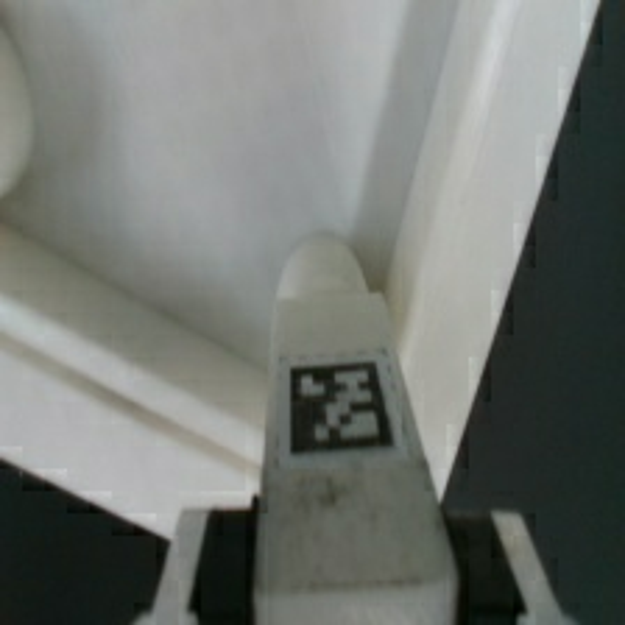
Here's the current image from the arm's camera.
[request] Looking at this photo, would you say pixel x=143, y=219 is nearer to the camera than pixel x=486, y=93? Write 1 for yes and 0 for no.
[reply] 0
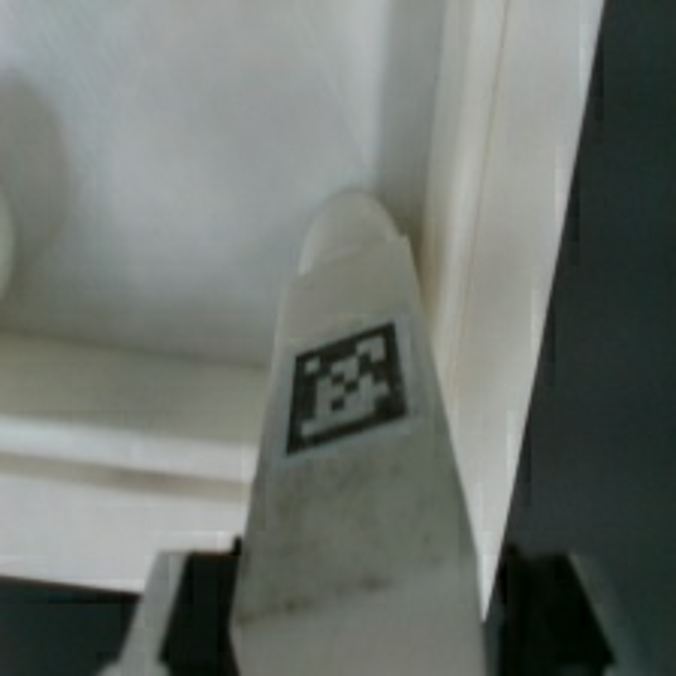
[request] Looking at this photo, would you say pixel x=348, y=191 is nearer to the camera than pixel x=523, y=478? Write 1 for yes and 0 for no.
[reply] 1
